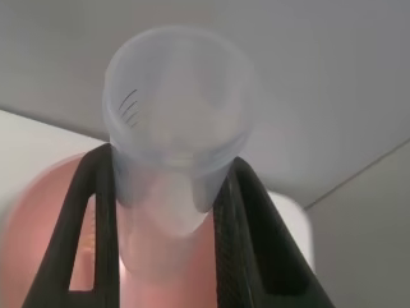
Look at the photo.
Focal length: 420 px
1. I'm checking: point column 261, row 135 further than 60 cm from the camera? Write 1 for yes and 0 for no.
0
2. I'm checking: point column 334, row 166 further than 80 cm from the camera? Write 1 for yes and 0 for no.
0
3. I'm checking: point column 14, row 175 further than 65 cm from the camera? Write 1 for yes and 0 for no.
0
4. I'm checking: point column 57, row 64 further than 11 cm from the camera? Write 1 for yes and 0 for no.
1
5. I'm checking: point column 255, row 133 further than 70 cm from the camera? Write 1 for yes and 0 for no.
0
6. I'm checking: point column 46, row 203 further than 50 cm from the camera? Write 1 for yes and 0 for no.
0
